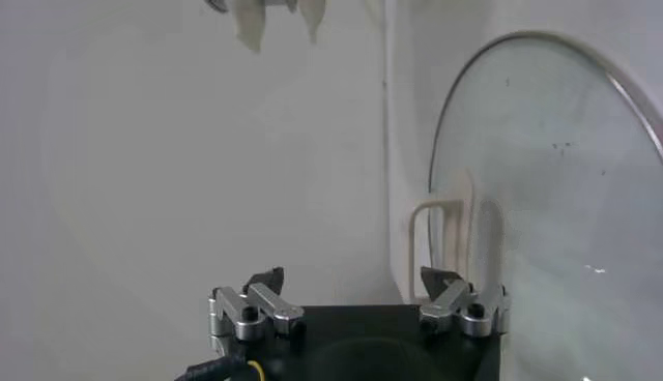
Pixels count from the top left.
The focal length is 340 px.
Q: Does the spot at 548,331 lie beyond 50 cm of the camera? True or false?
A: False
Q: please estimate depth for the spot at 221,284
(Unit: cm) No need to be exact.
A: Approx. 70 cm
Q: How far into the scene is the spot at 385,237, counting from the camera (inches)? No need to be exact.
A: Approx. 27 in
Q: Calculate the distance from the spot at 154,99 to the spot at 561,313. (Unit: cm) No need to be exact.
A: Approx. 66 cm
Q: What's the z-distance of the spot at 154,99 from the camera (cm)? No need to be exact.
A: Approx. 61 cm
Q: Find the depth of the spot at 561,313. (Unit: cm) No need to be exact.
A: Approx. 19 cm
